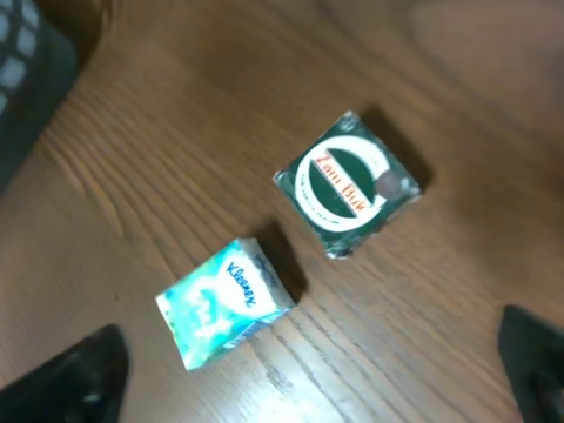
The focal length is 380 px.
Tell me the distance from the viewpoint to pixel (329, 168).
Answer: 22.2 centimeters.
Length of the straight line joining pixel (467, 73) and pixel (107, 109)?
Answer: 29.0 centimeters.
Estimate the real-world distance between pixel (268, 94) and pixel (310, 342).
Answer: 17.3 centimeters.
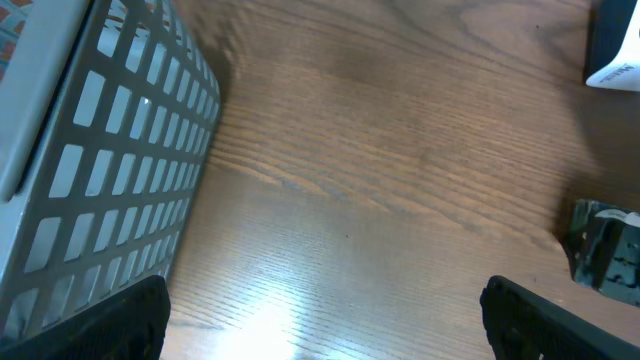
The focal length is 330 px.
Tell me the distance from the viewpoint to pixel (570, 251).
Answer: 34.9 centimeters.
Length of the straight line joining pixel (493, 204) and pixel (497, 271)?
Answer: 7.8 centimeters.
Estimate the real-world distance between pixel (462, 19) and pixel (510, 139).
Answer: 15.5 centimeters.
